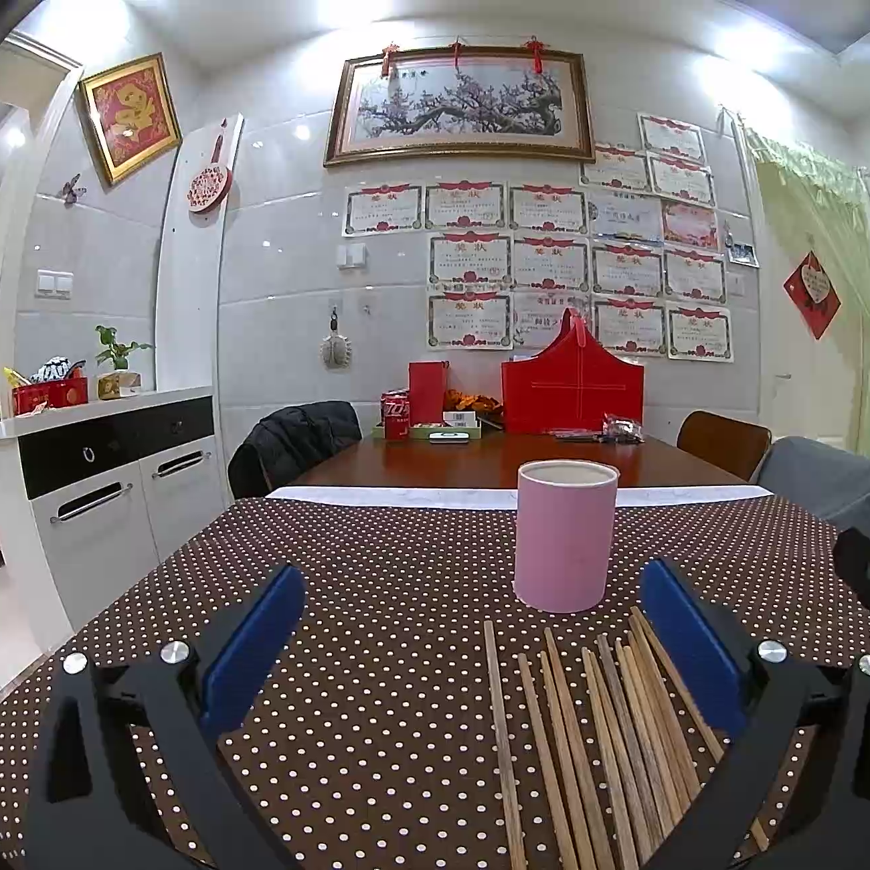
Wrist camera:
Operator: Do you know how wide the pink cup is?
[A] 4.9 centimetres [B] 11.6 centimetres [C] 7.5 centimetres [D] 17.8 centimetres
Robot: C
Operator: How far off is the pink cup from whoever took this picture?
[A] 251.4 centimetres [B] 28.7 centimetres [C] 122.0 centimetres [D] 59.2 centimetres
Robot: B
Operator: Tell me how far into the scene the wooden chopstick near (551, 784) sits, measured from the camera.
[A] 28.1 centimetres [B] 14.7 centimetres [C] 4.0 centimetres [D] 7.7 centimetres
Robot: B
